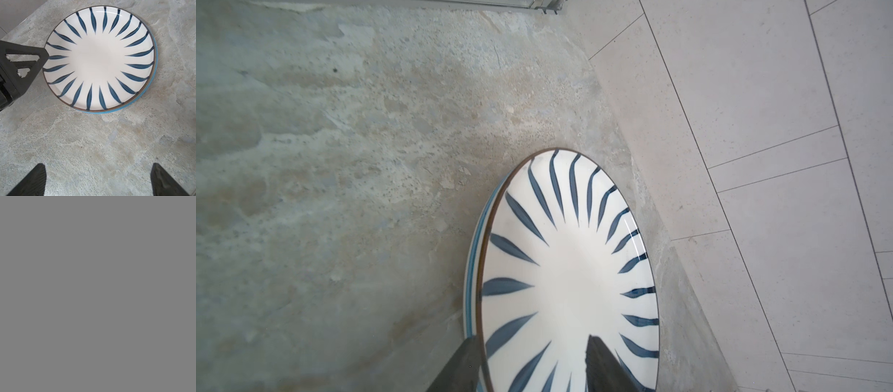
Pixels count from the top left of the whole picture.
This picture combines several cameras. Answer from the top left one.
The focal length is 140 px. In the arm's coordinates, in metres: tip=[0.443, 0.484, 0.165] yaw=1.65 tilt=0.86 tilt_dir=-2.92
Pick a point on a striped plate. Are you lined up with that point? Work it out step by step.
Striped plate: pixel (98, 58)
Going straight down, the gripper lands at: (106, 160)
Gap right in the image ≈ -0.007 m
Gap up in the image ≈ 0.163 m
Image right, in the arm's axes = (cos(yaw), sin(yaw)) = (cos(1.65), sin(1.65)) = (-0.079, 0.997)
Image up, in the arm's axes = (-sin(yaw), cos(yaw)) = (-0.997, -0.079)
Move = gap right × image right + gap up × image up = -0.007 × (-0.079, 0.997) + 0.163 × (-0.997, -0.079) = (-0.162, -0.020) m
New position = tip + move = (0.443, 0.484) + (-0.162, -0.020) = (0.281, 0.464) m
Distance to move = √((-0.162)² + (-0.020)²) = 0.163 m
Lined up (within 0.02 m)? 0.163 ≥ 0.02, so no
